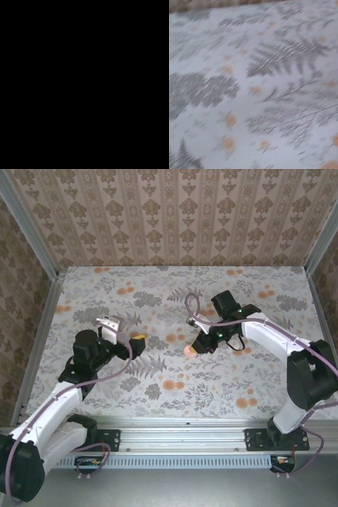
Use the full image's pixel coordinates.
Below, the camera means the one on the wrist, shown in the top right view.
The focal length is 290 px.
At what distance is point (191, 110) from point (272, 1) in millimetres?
337

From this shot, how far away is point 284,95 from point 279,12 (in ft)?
0.765

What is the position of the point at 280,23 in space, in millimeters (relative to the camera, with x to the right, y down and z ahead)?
(51, -112, 544)

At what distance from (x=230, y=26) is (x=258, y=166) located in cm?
28.6

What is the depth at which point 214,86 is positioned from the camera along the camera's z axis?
0.412 meters

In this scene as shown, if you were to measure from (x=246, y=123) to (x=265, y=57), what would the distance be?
0.460ft

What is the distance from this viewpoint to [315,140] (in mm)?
344

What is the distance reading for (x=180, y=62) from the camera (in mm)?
448

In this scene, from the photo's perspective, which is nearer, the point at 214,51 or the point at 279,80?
the point at 279,80

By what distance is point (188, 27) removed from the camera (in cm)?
51.9

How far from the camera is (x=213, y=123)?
362 millimetres

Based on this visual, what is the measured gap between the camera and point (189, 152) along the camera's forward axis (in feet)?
1.088

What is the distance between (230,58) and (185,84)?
0.083 meters

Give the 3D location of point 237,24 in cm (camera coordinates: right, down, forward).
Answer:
(-2.6, -10.4, 53.3)

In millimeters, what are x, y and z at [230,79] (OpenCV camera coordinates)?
(-31, -6, 423)

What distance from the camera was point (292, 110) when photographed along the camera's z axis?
381 mm

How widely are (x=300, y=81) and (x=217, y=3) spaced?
0.253 m

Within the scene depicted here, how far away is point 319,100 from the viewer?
395 millimetres

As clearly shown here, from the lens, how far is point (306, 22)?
554 mm
